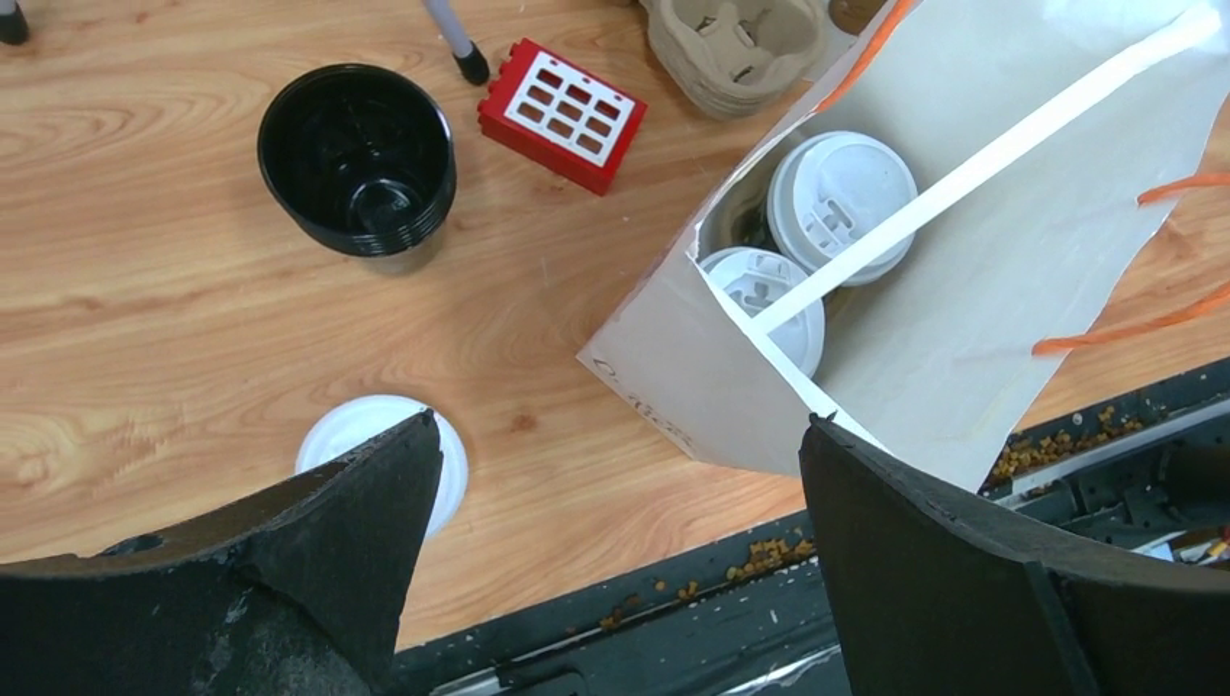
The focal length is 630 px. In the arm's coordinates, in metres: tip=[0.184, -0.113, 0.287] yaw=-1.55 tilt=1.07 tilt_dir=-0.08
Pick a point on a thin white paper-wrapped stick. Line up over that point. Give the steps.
Thin white paper-wrapped stick: at (1168, 47)
Where the gripper would land: (543, 449)
Error right in the image: about 0.211 m
Error up in the image: about 0.149 m
Image right, in the arm's axes = (cos(yaw), sin(yaw)) = (cos(-1.55), sin(-1.55)) = (0.021, -1.000)
Image up, in the arm's axes = (-sin(yaw), cos(yaw)) = (1.000, 0.021)
Move = error right * image right + error up * image up = 0.211 * (0.021, -1.000) + 0.149 * (1.000, 0.021) = (0.153, -0.208) m
Target = tip + move = (0.184, -0.113) + (0.153, -0.208) = (0.337, -0.321) m
Length of the move = sqrt(0.153^2 + (-0.208)^2) = 0.258 m
Lined up before moving (within 0.02 m)? 0.258 >= 0.02, so no
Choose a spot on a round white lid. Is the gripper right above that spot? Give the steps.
Round white lid: at (364, 416)
Where the gripper would land: (543, 449)
Error right in the image: about -0.107 m
Error up in the image: about 0.016 m
Image right, in the arm's axes = (cos(yaw), sin(yaw)) = (cos(-1.55), sin(-1.55)) = (0.021, -1.000)
Image up, in the arm's axes = (-sin(yaw), cos(yaw)) = (1.000, 0.021)
Move = error right * image right + error up * image up = -0.107 * (0.021, -1.000) + 0.016 * (1.000, 0.021) = (0.014, 0.107) m
Target = tip + move = (0.184, -0.113) + (0.014, 0.107) = (0.198, -0.006) m
Length of the move = sqrt(0.014^2 + 0.107^2) = 0.108 m
Lined up (within 0.02 m)? 0.108 >= 0.02, so no
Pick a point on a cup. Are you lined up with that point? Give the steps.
Cup: at (356, 134)
Where the gripper would land: (543, 449)
Error right in the image: about -0.116 m
Error up in the image: about 0.169 m
Image right, in the arm's axes = (cos(yaw), sin(yaw)) = (cos(-1.55), sin(-1.55)) = (0.021, -1.000)
Image up, in the arm's axes = (-sin(yaw), cos(yaw)) = (1.000, 0.021)
Move = error right * image right + error up * image up = -0.116 * (0.021, -1.000) + 0.169 * (1.000, 0.021) = (0.167, 0.120) m
Target = tip + move = (0.184, -0.113) + (0.167, 0.120) = (0.351, 0.007) m
Length of the move = sqrt(0.167^2 + 0.120^2) = 0.206 m
Lined up (within 0.02 m)? 0.206 >= 0.02, so no
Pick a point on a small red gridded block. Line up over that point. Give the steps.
Small red gridded block: at (557, 115)
Where the gripper would land: (543, 449)
Error right in the image: about -0.001 m
Error up in the image: about 0.219 m
Image right, in the arm's axes = (cos(yaw), sin(yaw)) = (cos(-1.55), sin(-1.55)) = (0.021, -1.000)
Image up, in the arm's axes = (-sin(yaw), cos(yaw)) = (1.000, 0.021)
Move = error right * image right + error up * image up = -0.001 * (0.021, -1.000) + 0.219 * (1.000, 0.021) = (0.219, 0.006) m
Target = tip + move = (0.184, -0.113) + (0.219, 0.006) = (0.403, -0.107) m
Length of the move = sqrt(0.219^2 + 0.006^2) = 0.219 m
Lined up before moving (within 0.02 m)? 0.219 >= 0.02, so no
